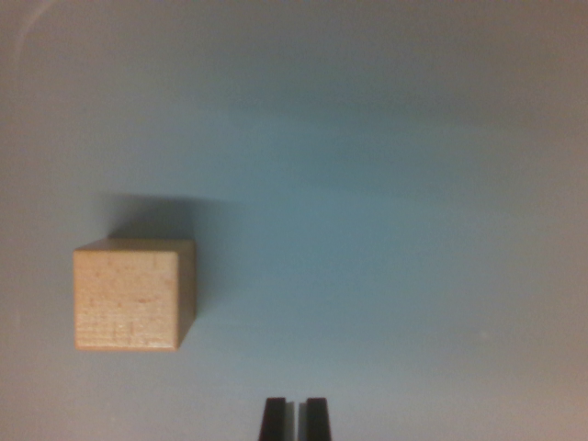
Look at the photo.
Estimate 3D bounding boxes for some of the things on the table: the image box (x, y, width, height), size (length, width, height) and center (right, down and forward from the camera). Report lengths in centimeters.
wooden cube: [73, 239, 123, 112], [4.7, 4.6, 4.2], [-7.2, 3.2, 26.5] cm

